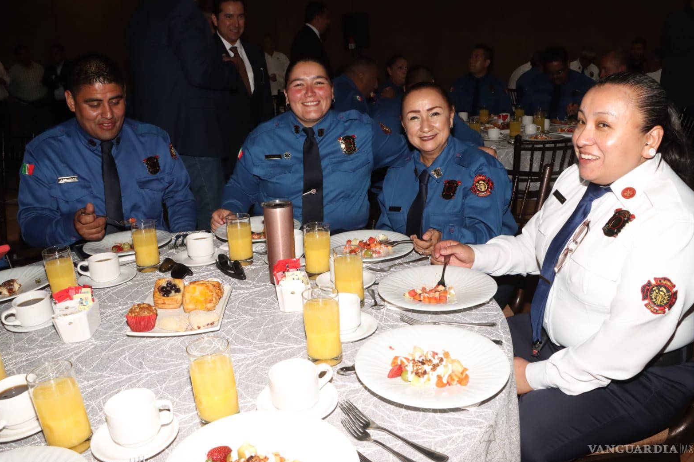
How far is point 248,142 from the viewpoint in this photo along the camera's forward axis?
2.78 metres

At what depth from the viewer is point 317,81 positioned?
2.63 m

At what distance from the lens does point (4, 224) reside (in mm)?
3037

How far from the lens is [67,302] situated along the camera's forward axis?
143 centimetres

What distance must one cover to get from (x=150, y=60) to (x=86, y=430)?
3.16 metres

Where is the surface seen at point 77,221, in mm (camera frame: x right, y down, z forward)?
(-1128, -42, 2077)

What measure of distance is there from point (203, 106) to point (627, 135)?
305 centimetres

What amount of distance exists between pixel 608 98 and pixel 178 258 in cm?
163

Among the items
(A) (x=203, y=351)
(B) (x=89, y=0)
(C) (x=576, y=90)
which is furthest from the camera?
(B) (x=89, y=0)

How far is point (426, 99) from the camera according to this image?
2395mm

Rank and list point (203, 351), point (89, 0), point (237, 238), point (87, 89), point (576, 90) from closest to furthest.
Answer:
point (203, 351)
point (237, 238)
point (87, 89)
point (576, 90)
point (89, 0)

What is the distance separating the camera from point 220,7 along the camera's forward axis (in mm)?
4251

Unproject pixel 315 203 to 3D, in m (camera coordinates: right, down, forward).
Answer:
(-0.17, -0.15, 2.71)

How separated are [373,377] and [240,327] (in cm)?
47

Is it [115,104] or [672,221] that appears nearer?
[672,221]

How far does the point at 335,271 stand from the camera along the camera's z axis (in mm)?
1528

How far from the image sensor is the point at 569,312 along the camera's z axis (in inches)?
62.4

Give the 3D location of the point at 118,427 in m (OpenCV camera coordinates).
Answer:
(-0.43, 0.37, 0.94)

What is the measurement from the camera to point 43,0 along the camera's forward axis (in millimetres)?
9077

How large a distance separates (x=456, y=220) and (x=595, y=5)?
29.2ft

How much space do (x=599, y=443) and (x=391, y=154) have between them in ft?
6.17

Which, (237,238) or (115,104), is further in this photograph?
(115,104)

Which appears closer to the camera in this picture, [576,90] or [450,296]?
[450,296]
